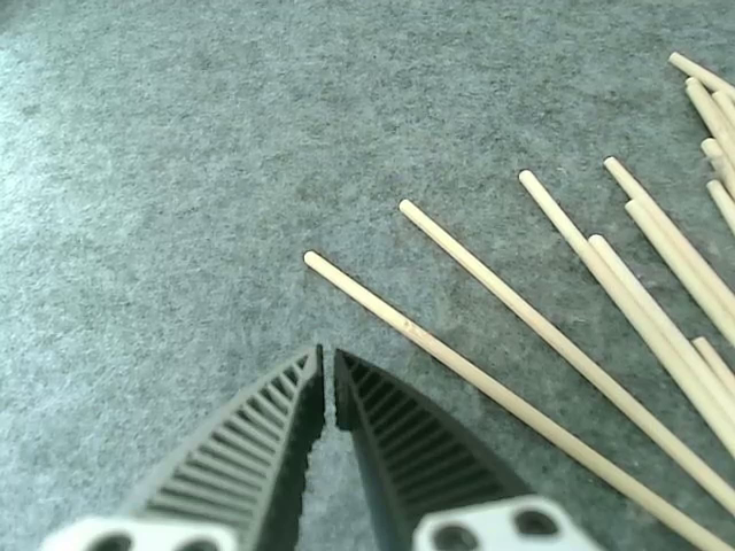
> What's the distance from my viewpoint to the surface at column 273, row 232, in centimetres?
Depth: 21.7 cm.
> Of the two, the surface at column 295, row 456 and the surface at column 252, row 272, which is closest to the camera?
I'd say the surface at column 295, row 456.
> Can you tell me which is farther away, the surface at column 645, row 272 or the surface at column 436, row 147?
the surface at column 436, row 147
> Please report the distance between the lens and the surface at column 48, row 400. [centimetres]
19.4 cm, roughly.
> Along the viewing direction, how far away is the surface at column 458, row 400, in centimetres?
It's roughly 17.6 cm from the lens.
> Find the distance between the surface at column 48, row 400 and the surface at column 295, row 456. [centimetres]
My estimate is 14.3 cm.
